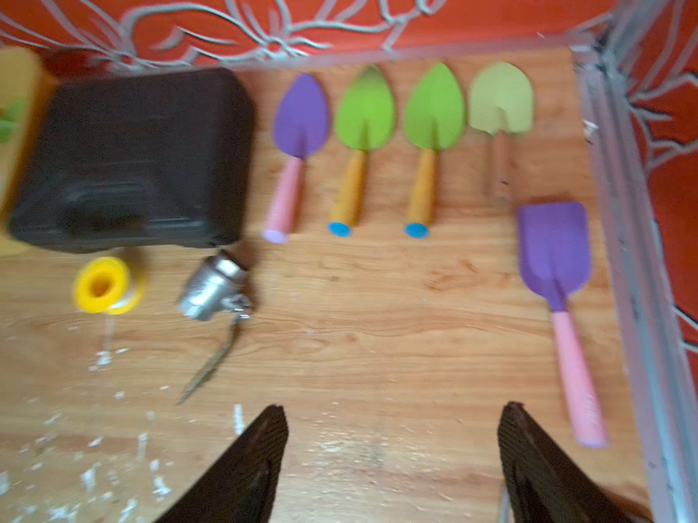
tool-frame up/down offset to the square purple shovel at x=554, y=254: Down by 0.049 meters.
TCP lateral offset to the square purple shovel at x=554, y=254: Right by 0.161 meters.
